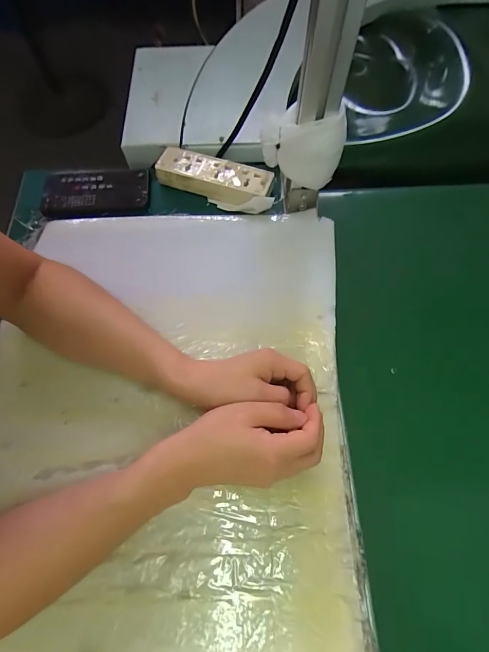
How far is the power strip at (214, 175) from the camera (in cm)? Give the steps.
Edge pixels: (155, 164), (268, 192)
Physical span ~ 17.3 cm
Apparent span = sqrt((268 - 155)**2 + (192 - 164)**2) = 116 px
Focal length ~ 350 px
Depth = focal length * physical span / apparent span = 350 * 17.3 / 116 = 52.2 cm
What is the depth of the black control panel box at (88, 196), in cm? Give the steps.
Edge pixels: (41, 196), (149, 191)
Physical span ~ 16.4 cm
Apparent span = sqrt((149 - 41)**2 + (196 - 191)**2) = 108 px
Depth = focal length * physical span / apparent span = 350 * 16.4 / 108 = 53.1 cm
